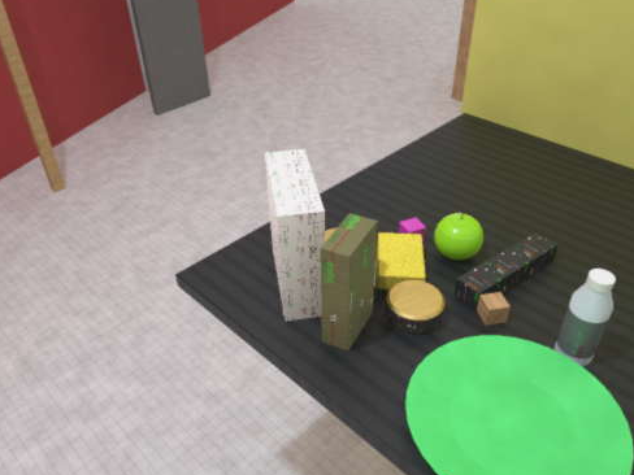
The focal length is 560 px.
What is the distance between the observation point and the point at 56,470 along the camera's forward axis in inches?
59.92

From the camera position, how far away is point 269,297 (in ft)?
2.902

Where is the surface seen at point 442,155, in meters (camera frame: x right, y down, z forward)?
(0.274, -0.181, 1.240)

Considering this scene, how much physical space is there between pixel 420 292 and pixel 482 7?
757 mm

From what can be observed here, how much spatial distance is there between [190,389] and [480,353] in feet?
3.889

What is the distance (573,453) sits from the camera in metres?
0.658

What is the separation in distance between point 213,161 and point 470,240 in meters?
2.160

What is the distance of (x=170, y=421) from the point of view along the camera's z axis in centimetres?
164.2

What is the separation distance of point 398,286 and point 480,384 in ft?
0.612

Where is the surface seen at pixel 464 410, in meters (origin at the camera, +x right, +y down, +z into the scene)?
(0.185, 0.218, 0.707)

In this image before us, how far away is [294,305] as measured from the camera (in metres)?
0.826

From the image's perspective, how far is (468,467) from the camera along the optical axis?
641 mm

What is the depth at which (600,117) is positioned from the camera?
3.868ft

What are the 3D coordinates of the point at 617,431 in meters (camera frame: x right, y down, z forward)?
(0.352, 0.228, 0.664)

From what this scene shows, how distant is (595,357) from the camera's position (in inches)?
30.61

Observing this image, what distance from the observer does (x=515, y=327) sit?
0.825m
